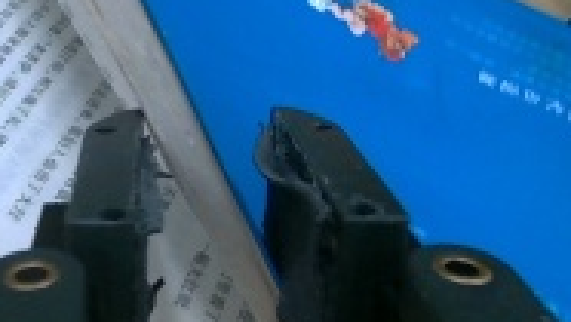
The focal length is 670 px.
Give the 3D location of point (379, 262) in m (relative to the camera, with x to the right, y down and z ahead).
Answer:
(0.010, 0.011, 0.079)

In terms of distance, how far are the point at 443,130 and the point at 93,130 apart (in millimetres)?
112

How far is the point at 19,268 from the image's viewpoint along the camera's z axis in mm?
67

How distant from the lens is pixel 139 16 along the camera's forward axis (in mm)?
95

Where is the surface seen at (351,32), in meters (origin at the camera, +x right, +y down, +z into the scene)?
(0.018, -0.037, 0.194)

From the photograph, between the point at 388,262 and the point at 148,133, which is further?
the point at 148,133

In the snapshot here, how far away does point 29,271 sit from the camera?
0.068 m

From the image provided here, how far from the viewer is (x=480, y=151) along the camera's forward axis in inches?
7.29

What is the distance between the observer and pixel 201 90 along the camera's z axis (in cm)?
16.2

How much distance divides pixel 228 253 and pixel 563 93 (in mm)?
138

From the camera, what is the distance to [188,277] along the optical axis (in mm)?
132

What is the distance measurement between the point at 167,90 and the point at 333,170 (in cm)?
2.9

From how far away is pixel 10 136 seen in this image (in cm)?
14.0

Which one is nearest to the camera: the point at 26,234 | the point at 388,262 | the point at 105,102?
the point at 388,262

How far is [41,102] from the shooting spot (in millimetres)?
148

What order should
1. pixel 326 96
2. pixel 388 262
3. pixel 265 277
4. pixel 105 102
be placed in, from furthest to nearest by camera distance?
1. pixel 326 96
2. pixel 105 102
3. pixel 265 277
4. pixel 388 262

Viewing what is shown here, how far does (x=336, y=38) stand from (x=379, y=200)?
0.379 ft

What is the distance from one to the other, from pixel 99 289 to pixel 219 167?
3.6 centimetres

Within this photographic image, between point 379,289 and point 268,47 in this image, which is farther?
point 268,47

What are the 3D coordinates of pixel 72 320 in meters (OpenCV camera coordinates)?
(-0.020, 0.015, 0.061)

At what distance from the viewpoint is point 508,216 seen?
6.95 inches

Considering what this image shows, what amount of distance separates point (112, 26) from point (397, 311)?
0.054m

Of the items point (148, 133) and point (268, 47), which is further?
point (268, 47)
